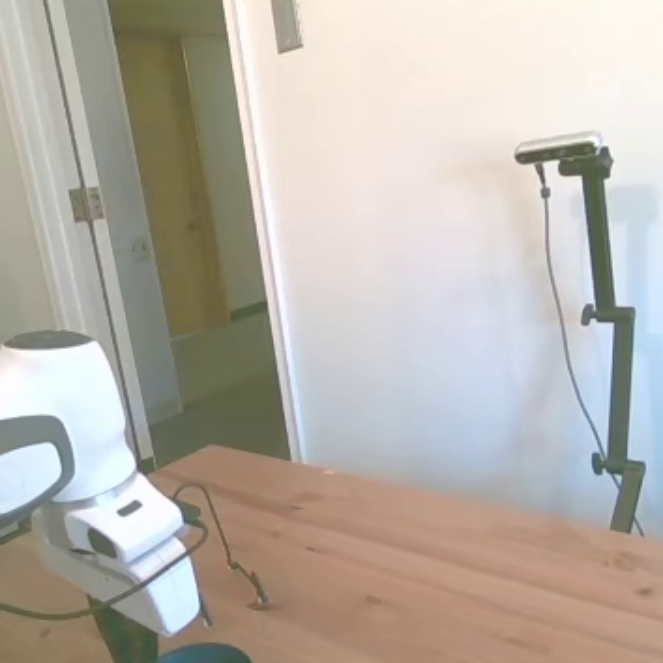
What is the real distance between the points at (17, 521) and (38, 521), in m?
0.164
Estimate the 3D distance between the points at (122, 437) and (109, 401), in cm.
3.7
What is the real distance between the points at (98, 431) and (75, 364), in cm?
5.8
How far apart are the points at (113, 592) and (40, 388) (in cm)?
20.7
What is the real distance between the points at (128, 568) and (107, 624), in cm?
14.0
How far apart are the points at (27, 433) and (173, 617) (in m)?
0.196
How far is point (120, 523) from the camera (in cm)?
60.2
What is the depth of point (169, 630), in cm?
61.3
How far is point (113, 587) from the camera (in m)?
0.650
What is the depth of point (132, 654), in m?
0.692
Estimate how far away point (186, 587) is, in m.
0.619
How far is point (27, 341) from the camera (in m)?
0.580
